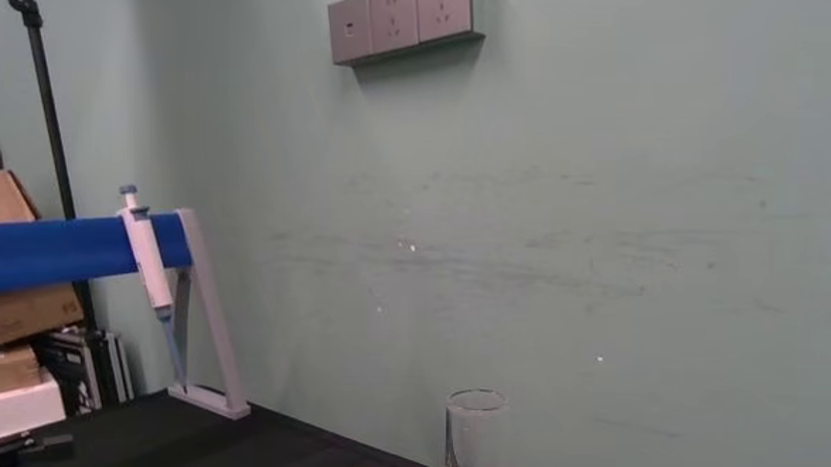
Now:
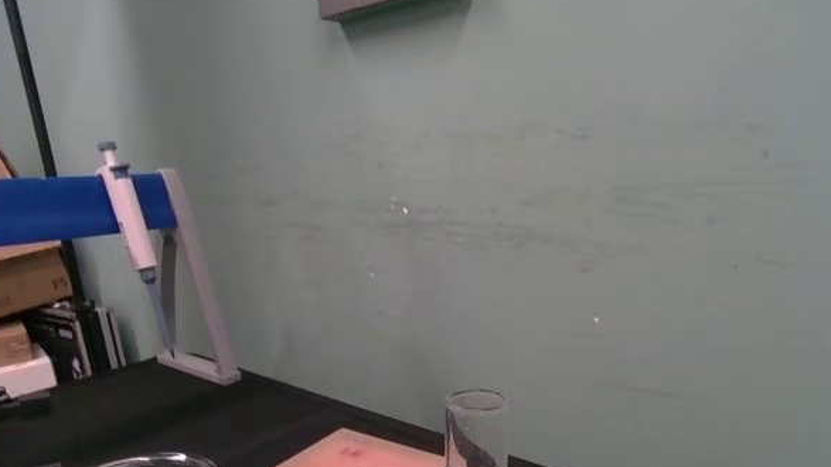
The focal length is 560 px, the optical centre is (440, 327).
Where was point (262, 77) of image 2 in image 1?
[275, 116]
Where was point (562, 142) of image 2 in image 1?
[567, 187]
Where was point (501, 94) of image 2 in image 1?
[508, 140]
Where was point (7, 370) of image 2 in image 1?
[16, 394]
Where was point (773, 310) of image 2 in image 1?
[773, 355]
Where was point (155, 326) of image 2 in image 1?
[164, 356]
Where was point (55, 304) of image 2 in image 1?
[64, 329]
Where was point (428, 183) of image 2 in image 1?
[435, 222]
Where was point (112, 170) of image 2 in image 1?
[132, 212]
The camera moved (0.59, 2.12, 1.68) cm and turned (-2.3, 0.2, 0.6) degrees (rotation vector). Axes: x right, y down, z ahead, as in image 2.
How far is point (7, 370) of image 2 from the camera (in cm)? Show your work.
Match in image 1: (16, 394)
Lens distortion: small
Without the rotation = (16, 394) rotated by (2.3, -0.2, -0.6) degrees = (15, 376)
Shift in x = 15 - 7 = 8 px, too small to triangulate
Estimated depth ≈ 146.2 cm
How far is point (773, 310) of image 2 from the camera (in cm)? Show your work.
Match in image 1: (773, 355)
Lens distortion: small
Without the rotation = (773, 355) rotated by (2.3, -0.2, -0.6) degrees = (770, 329)
Shift in y = 329 - 310 = 19 px
Pixels from centre = 329 - 327 = 2 px
Depth = (focal length * move down - pixels from centre * move ahead) / shift = (560 * 2.12 - 2 * 1.68) / 19 = (1187.2 - 3.36) / 19 = 1183.84 / 19 = 62.3 cm
